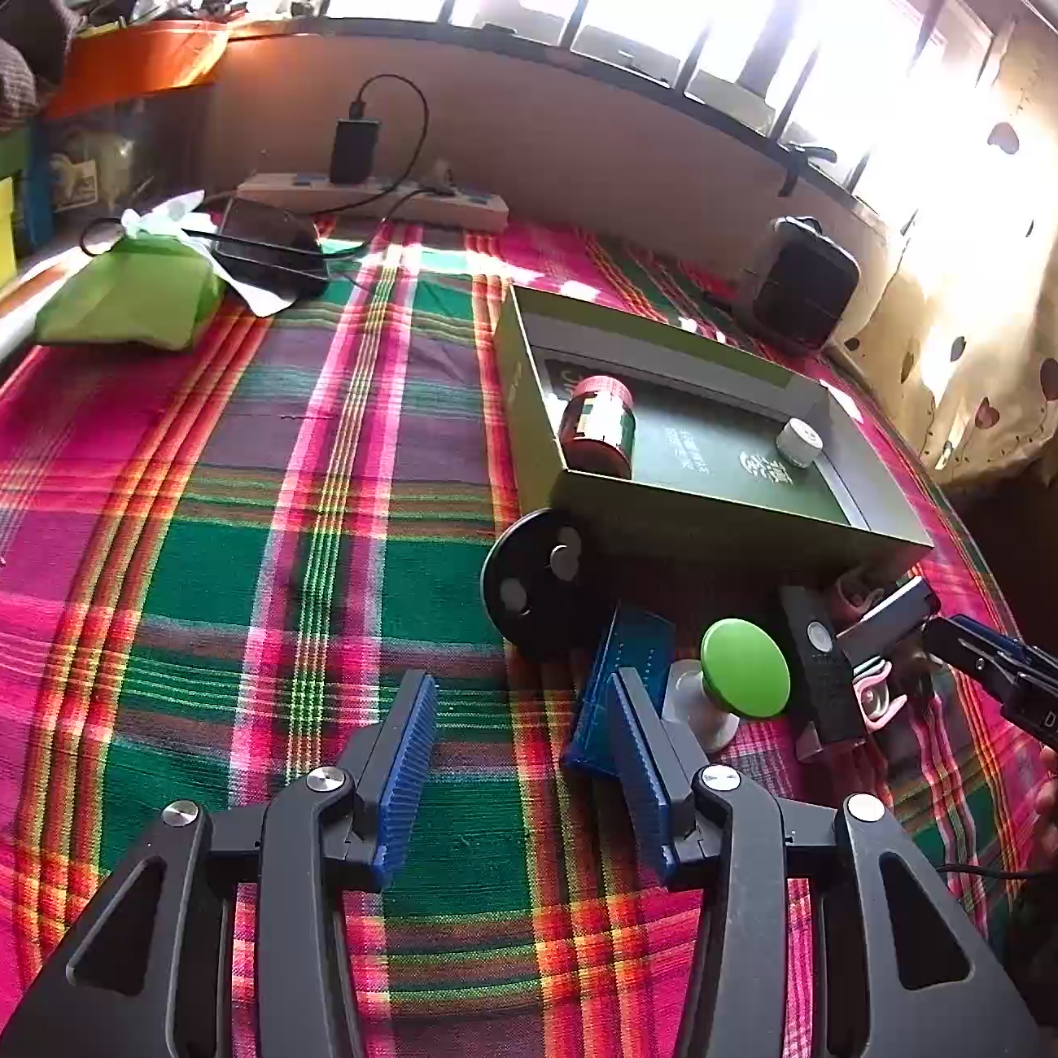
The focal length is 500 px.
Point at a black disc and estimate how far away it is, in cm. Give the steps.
Position in the image: (543, 574)
Edges: (521, 518), (566, 652)
Size in the image = sqrt((566 - 521)^2 + (652 - 518)^2) = 141 px
Physical size ≈ 4.2 cm
Distance from the camera = focal length * physical size / size in the image = 500 * 4.2 / 141 = 14.9 cm
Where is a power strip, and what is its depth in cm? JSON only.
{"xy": [303, 192], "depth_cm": 32.7}
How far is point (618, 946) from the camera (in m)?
0.10
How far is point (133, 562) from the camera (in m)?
0.13
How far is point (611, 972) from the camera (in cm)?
9.6
